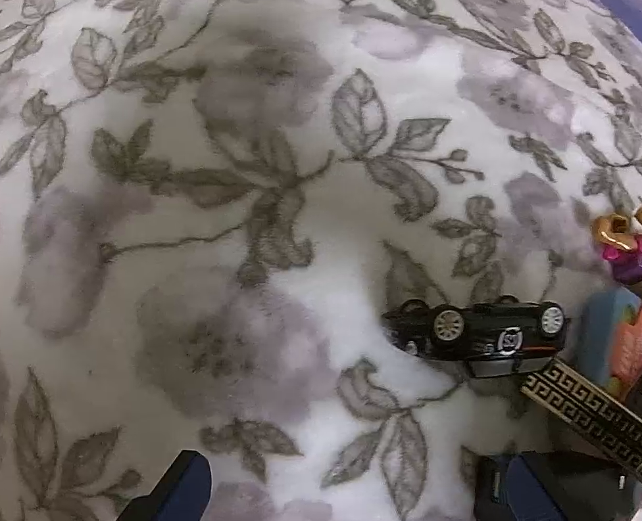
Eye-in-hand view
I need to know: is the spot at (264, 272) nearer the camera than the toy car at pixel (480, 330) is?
Nope
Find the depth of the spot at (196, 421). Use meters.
0.134
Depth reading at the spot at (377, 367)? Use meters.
0.148
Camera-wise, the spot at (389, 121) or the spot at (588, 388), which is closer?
spot at (588, 388)
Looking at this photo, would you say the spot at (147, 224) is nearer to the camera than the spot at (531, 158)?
Yep
